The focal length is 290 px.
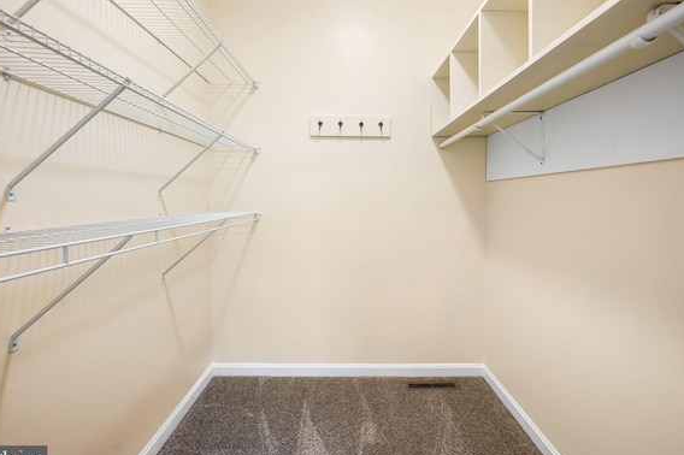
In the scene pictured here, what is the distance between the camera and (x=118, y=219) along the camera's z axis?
1.08 meters

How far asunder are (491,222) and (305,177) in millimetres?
1195

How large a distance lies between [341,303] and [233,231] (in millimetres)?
824

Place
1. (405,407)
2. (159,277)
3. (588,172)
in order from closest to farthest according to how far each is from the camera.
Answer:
(588,172) → (159,277) → (405,407)

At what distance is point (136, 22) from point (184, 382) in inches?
66.6

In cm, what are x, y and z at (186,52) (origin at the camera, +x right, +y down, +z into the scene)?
(-80, -91, 149)

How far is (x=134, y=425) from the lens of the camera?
4.01 ft

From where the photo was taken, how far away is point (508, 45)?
1152 millimetres

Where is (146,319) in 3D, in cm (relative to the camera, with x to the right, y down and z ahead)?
(-82, 38, 127)

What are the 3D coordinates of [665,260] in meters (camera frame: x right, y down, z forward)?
(0.93, 0.09, 0.81)

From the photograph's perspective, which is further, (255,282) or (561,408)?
(255,282)

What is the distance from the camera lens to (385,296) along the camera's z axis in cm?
188

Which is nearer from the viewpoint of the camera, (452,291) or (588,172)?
(588,172)

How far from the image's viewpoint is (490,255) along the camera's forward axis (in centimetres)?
181

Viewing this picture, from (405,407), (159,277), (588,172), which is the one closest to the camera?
(588,172)

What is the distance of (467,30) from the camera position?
128 centimetres

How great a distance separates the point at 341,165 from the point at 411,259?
745mm

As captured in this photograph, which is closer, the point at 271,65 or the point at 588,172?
the point at 588,172

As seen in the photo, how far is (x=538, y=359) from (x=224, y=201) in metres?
1.90

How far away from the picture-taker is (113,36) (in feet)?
3.40

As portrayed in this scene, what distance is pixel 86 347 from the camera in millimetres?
979

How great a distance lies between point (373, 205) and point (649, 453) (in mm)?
1454

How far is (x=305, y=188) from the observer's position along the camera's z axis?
1845 mm
